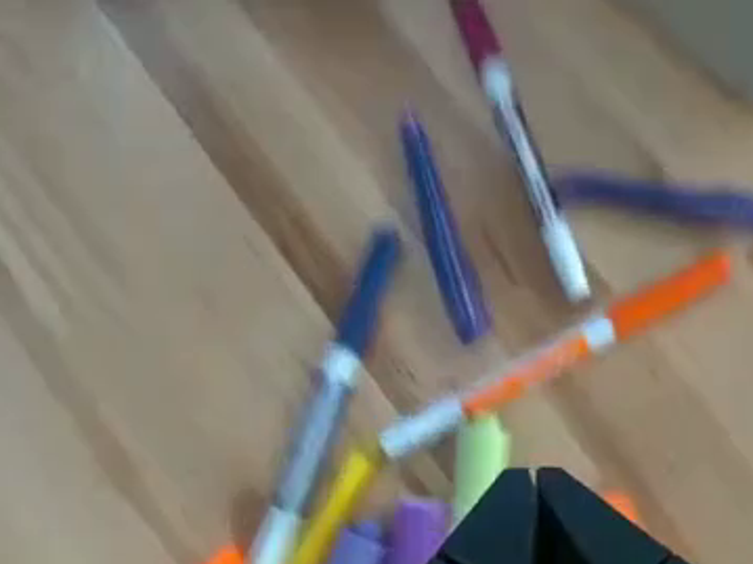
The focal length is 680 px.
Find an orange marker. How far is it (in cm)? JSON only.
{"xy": [640, 311], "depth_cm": 23.7}
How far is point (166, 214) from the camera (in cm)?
25.6
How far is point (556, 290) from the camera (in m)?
0.245
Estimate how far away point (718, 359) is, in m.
0.239
